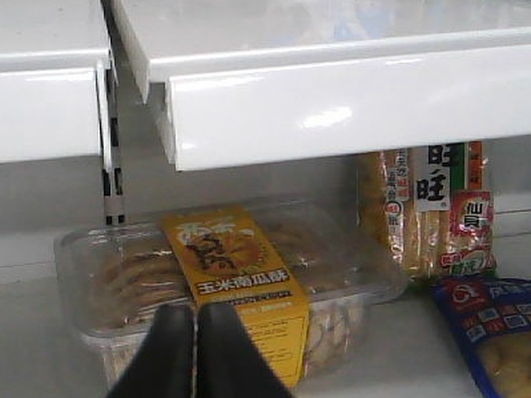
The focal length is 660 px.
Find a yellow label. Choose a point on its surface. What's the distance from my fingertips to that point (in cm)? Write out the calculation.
Where the fingertips would meet: pixel (194, 353), depth ≈ 12.0 cm
Yellow label: pixel (230, 265), depth ≈ 47.1 cm
Forward = object depth - fingertip depth = 47.1 - 12.0 = 35.1 cm
Right of the fingertips ≈ 2.6 cm
Down from the fingertips ≈ 2.5 cm
Straight-line distance = √(forward² + right² + down²) = √(35.1² + 2.6² + 2.5²) = 35.3 cm
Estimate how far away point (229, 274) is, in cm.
46.1
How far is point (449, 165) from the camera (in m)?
0.574
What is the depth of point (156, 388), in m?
0.087
